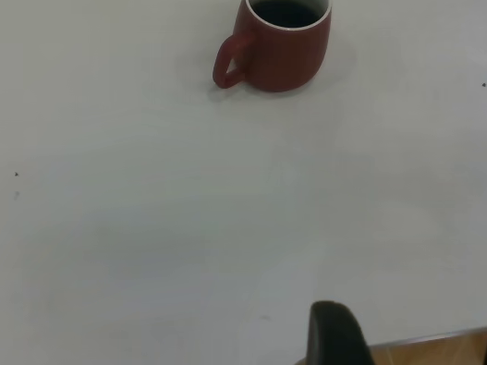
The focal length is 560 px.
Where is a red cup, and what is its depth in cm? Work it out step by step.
Position in the image: (283, 41)
Edges: (232, 33), (327, 41)
Span in pixels = √((327 - 232)² + (41 - 33)²) = 95 px
True span ≈ 9.2 cm
Distance from the camera = focal length · true span / span in pixels = 560 · 9.2 / 95 = 54.2 cm
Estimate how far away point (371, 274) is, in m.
0.50
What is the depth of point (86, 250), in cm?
50.4
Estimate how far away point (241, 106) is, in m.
0.58
